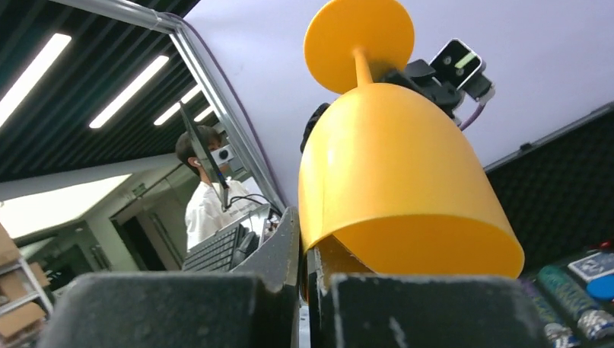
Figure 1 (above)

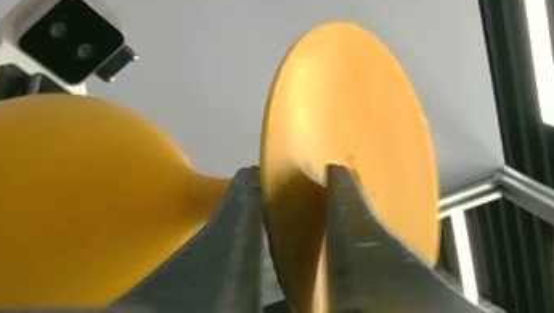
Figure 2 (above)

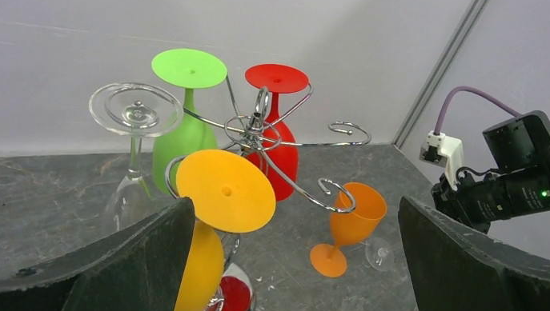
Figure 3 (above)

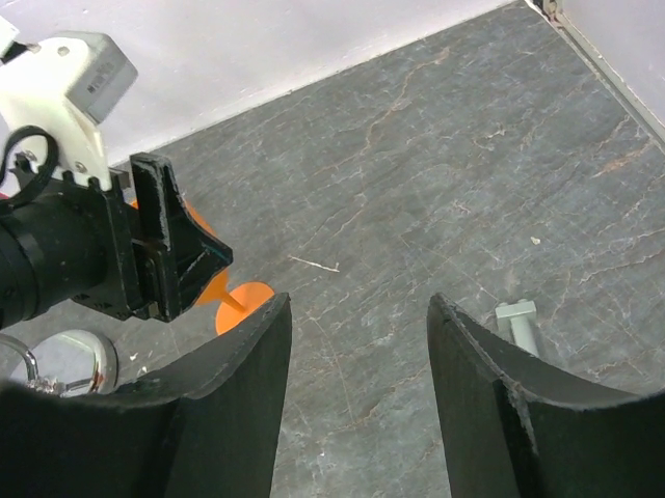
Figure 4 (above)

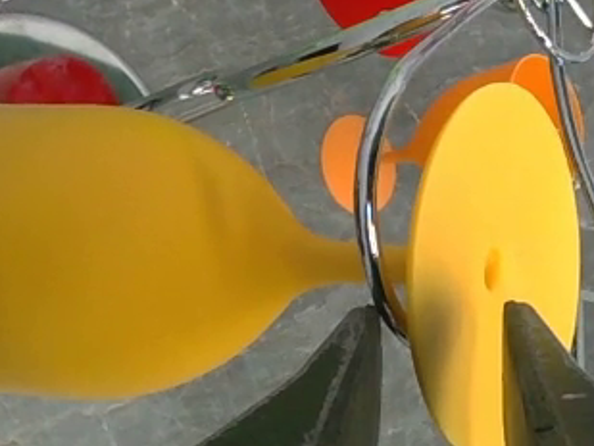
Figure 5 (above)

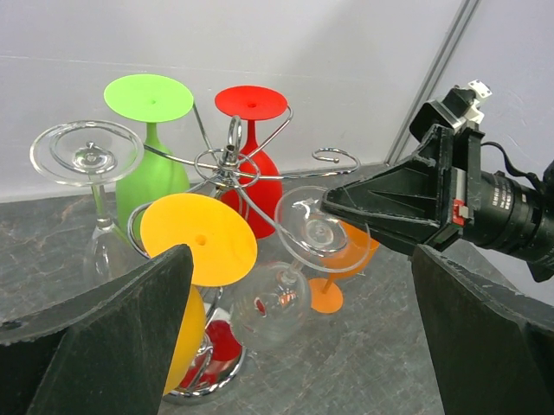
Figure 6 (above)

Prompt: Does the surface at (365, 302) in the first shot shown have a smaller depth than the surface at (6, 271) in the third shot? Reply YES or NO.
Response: YES

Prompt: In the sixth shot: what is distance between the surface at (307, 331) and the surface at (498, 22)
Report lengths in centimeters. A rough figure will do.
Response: 78

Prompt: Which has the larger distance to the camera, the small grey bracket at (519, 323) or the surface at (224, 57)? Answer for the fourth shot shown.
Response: surface at (224, 57)

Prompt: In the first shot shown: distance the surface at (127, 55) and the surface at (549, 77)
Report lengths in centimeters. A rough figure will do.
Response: 299

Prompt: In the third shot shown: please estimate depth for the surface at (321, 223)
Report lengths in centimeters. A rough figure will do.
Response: 72

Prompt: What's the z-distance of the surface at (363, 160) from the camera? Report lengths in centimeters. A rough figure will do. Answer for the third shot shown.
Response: 96

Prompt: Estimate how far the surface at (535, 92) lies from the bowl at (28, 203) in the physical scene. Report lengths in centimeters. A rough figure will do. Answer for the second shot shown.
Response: 290

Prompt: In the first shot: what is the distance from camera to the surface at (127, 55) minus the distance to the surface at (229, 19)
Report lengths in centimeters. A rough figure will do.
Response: 194

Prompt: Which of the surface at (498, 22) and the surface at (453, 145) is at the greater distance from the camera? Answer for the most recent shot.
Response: surface at (498, 22)

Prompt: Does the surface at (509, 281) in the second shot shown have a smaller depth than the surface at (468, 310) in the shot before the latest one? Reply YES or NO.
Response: NO

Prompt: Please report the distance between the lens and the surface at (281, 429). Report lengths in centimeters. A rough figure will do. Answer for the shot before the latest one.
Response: 9

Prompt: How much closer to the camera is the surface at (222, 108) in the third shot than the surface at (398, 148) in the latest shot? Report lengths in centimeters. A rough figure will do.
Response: 28

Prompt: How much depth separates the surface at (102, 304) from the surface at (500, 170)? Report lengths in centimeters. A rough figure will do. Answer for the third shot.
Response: 33

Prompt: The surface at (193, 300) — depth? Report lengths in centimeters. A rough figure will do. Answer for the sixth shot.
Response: 29

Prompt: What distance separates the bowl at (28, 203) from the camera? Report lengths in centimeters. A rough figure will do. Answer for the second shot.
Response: 20

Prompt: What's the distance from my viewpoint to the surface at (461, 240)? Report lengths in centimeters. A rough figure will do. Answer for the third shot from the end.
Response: 45

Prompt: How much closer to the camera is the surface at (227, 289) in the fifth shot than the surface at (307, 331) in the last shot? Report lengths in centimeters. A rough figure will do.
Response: 39

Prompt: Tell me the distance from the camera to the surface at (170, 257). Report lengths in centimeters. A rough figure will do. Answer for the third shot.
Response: 12

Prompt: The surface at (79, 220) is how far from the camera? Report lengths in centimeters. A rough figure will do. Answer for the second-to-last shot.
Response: 21

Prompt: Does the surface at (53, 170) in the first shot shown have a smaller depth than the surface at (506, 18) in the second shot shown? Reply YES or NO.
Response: NO

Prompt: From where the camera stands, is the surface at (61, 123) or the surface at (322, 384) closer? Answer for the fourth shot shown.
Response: surface at (61, 123)

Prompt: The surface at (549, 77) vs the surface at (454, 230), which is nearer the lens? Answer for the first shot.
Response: surface at (454, 230)

